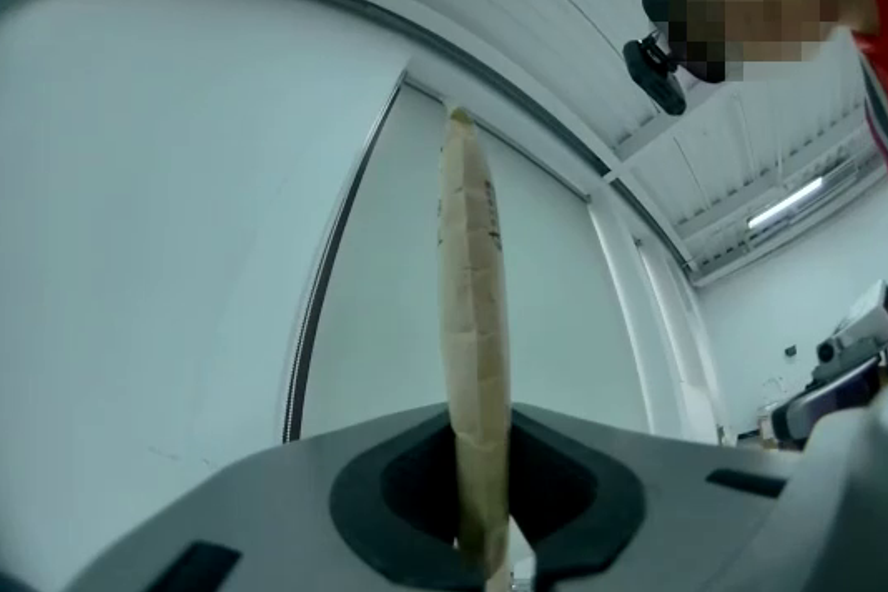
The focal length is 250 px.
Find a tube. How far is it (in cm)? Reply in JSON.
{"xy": [471, 351], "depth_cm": 8.0}
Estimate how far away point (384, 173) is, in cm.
72.2
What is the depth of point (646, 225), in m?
2.254
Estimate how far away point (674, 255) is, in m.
2.966
